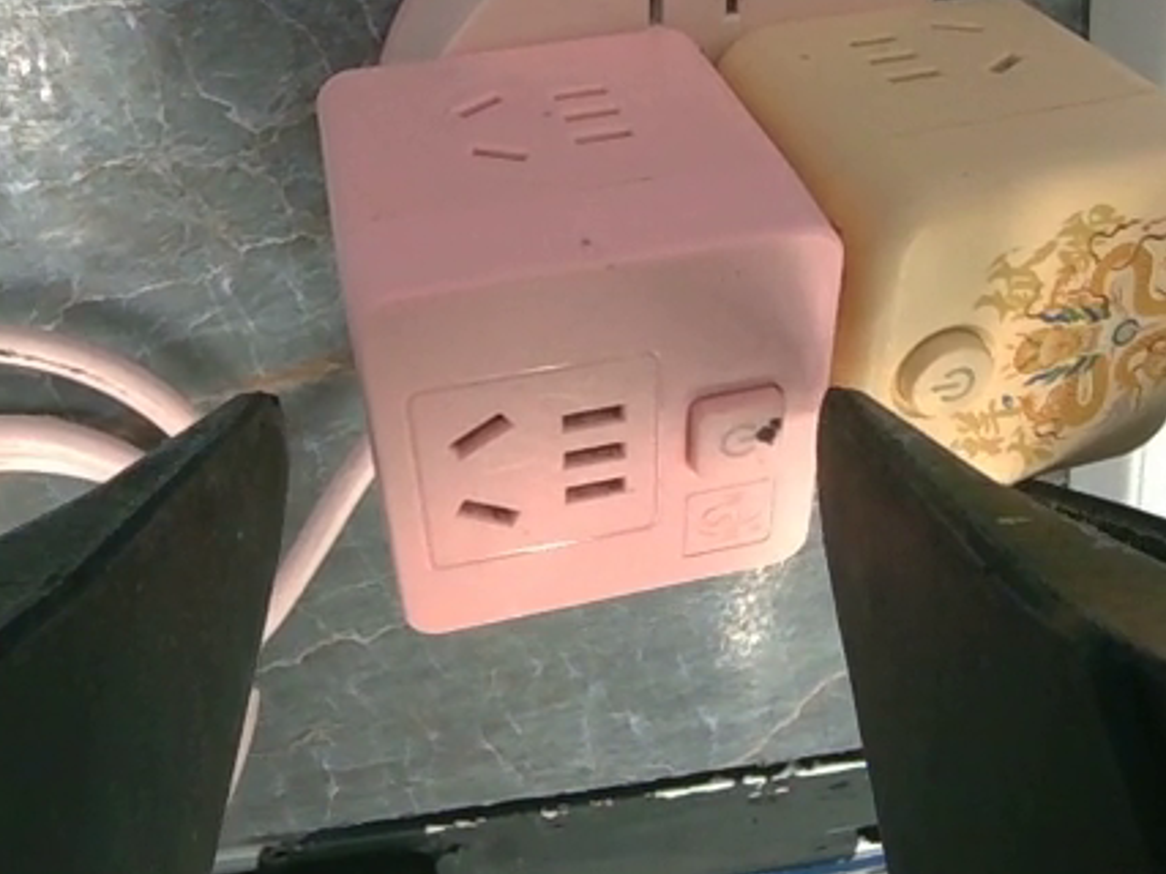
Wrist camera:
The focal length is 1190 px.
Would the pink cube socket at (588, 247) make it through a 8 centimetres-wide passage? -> Yes
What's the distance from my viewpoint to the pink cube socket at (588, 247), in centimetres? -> Roughly 13.2 centimetres from the viewpoint.
